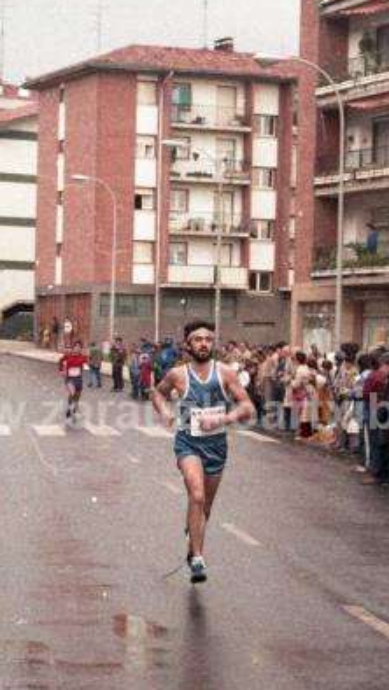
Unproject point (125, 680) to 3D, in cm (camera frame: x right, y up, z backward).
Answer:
(-35, -169, -876)

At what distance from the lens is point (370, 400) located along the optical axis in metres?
24.9

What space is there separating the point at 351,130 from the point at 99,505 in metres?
43.2

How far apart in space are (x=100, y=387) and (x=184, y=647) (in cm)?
4908

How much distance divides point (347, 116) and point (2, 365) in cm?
1741

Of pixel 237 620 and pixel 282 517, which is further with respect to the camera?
pixel 282 517

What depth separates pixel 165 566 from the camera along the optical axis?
1376cm

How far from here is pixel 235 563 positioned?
14.1m

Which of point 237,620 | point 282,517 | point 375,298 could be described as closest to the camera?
point 237,620

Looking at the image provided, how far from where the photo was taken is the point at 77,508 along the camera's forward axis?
1855 cm

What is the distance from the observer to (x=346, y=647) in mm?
9990

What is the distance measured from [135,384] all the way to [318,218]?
12.1m

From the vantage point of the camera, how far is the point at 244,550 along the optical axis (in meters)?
15.0

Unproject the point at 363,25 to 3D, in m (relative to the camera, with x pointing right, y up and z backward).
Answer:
(5.73, 10.83, -59.54)

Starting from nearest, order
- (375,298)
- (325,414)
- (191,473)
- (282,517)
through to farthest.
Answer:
(191,473)
(282,517)
(325,414)
(375,298)

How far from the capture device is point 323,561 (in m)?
14.5

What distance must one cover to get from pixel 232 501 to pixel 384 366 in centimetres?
574

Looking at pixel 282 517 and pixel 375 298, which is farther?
pixel 375 298

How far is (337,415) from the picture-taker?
31.7 metres

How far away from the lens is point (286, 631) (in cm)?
1056

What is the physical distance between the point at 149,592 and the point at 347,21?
50.3 m

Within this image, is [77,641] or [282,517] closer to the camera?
[77,641]

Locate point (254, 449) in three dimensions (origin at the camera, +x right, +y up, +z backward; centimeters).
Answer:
(109, -188, -3144)
